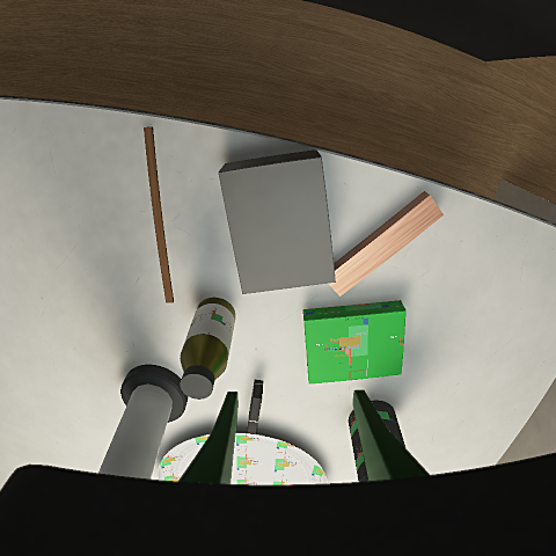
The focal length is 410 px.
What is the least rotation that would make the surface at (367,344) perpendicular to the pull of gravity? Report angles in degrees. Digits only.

0

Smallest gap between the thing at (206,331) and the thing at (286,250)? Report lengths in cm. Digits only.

4.2

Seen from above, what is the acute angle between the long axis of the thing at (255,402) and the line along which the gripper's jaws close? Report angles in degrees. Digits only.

81

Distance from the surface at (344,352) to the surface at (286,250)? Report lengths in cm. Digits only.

15.3

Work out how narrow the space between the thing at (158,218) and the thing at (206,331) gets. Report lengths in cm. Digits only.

2.8

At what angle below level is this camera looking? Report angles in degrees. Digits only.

65

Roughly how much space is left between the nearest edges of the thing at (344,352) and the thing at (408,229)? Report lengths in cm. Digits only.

2.2

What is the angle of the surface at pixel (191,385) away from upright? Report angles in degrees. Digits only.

90

